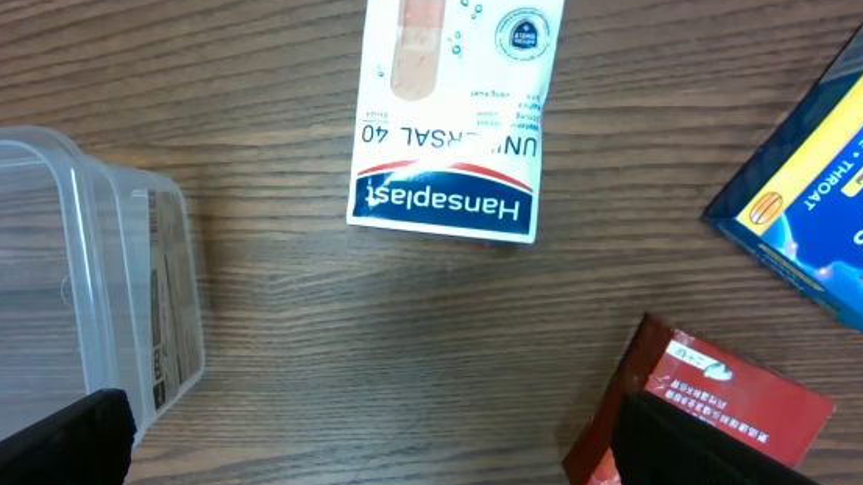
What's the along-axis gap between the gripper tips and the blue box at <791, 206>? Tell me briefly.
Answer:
Around 117mm to go.
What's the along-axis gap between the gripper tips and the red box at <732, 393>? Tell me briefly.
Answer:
Around 91mm to go.
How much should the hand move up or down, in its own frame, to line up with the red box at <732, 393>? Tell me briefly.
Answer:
The gripper should go 76mm down.
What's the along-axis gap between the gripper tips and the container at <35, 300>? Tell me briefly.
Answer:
Around 163mm to go.
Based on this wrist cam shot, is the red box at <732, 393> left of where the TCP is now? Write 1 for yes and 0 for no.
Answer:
0
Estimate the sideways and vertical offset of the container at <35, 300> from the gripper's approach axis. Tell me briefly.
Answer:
The gripper should go 183mm left and 77mm down.
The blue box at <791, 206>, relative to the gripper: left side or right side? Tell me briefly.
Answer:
From what I can see, right.
